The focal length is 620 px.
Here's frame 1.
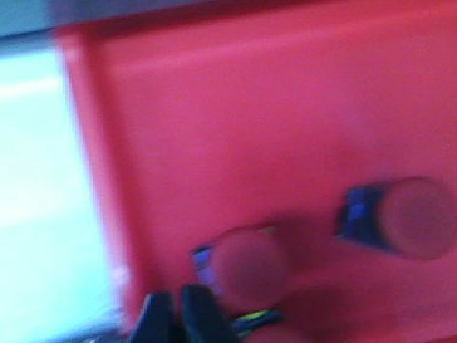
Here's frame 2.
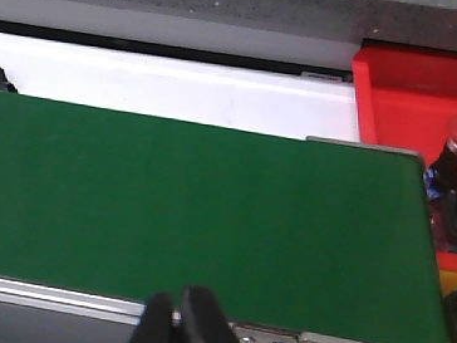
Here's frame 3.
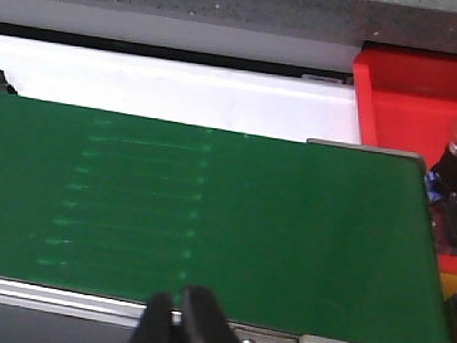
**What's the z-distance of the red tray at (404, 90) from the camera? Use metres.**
0.59 m

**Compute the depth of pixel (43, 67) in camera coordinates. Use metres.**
0.56 m

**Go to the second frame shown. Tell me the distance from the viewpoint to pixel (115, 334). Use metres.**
0.34 m

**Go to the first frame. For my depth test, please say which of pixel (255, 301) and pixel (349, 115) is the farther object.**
pixel (349, 115)

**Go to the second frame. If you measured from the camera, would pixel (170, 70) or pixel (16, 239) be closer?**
pixel (16, 239)

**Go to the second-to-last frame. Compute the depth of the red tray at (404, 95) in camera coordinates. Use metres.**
0.59 m

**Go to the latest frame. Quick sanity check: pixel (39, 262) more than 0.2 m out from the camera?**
yes

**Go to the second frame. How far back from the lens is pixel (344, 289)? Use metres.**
0.34 m

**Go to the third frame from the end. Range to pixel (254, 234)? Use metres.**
0.28 m

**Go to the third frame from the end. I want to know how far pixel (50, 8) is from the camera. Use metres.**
0.28 m

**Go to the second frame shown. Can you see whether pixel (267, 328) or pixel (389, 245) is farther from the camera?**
pixel (389, 245)

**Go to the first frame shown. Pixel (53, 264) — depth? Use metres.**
0.34 m

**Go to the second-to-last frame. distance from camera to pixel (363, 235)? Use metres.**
0.37 m

